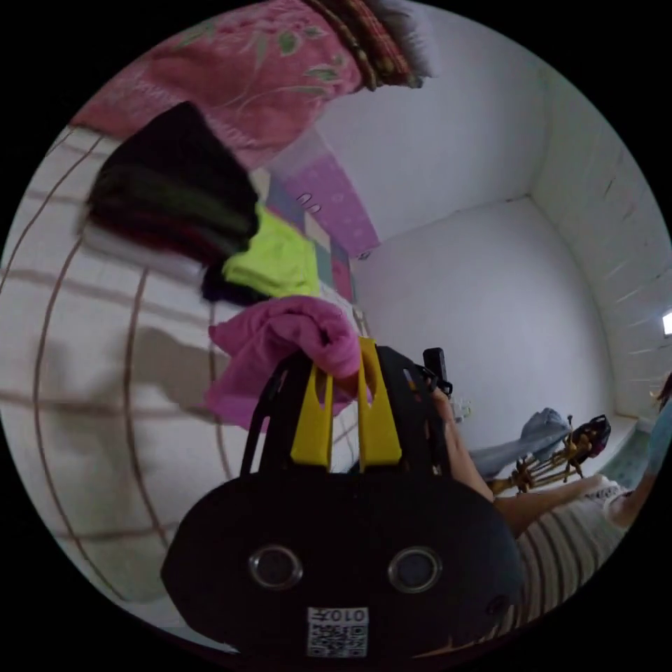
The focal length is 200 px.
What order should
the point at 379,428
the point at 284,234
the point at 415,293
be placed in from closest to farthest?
the point at 379,428 < the point at 284,234 < the point at 415,293

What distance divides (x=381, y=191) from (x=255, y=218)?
1.433 meters

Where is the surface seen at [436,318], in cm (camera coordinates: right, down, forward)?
(88.0, -21.8, 162.4)

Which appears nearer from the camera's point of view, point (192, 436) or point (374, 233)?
point (192, 436)

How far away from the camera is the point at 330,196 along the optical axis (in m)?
1.247

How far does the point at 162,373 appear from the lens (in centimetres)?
29.4

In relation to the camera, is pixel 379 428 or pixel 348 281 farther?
pixel 348 281

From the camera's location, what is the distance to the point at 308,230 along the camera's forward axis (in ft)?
4.158

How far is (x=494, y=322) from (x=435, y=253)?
2.837 feet

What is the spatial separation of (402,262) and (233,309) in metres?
1.756

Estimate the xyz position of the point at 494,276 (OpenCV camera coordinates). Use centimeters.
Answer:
(147.1, -63.0, 143.3)

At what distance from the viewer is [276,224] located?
540 mm

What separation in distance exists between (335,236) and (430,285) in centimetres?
100.6

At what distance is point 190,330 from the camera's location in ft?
1.252

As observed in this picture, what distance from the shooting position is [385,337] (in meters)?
1.791

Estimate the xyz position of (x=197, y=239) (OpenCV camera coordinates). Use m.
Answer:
(-0.279, -0.204, 0.295)

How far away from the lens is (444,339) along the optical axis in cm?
157.3

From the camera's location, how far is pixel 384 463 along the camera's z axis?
0.061 meters

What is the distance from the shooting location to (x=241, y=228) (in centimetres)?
33.0

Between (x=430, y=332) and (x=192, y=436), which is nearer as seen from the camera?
(x=192, y=436)

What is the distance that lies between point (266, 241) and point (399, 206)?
1.565 meters

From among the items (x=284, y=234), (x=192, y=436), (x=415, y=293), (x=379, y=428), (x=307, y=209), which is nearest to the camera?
(x=379, y=428)

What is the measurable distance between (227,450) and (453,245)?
7.380ft
